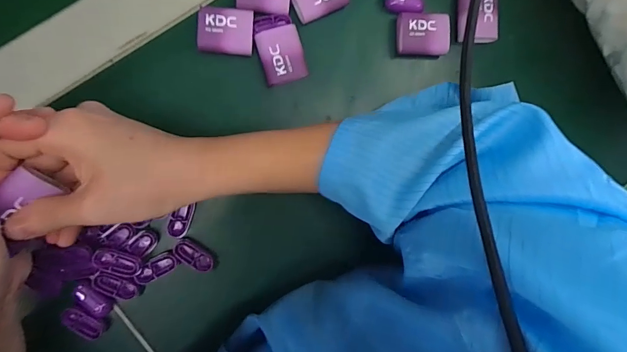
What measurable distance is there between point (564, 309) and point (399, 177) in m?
0.12

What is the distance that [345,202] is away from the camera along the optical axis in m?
0.26

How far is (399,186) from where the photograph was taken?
24.6 centimetres

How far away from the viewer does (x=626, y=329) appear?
0.14m

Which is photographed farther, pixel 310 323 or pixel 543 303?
pixel 310 323

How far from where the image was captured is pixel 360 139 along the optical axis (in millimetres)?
257

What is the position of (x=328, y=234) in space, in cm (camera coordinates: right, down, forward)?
(1.3, 4.7, 31.9)

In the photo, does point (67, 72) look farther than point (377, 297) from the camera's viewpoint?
Yes

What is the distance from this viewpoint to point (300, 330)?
0.829 ft

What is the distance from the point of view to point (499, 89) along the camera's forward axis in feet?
0.99

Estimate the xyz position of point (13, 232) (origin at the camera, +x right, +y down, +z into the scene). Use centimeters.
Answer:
(-16.9, 3.2, 22.1)

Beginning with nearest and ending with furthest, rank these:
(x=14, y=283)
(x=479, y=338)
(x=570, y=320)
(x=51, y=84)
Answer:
(x=570, y=320) < (x=479, y=338) < (x=14, y=283) < (x=51, y=84)

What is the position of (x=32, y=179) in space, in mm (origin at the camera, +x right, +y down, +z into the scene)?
(-160, 2, 221)

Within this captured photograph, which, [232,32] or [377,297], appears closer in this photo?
[377,297]

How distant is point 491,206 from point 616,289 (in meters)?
0.07

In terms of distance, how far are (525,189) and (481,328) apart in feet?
0.27

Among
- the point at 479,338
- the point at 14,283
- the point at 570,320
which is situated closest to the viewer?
the point at 570,320

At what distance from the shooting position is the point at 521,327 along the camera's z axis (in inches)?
6.19

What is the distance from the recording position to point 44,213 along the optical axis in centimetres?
22.2

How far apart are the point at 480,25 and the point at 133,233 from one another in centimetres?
33.2

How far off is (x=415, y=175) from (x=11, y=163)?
0.24 m

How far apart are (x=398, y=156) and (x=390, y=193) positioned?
2.6cm

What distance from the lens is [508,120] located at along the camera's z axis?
0.745ft
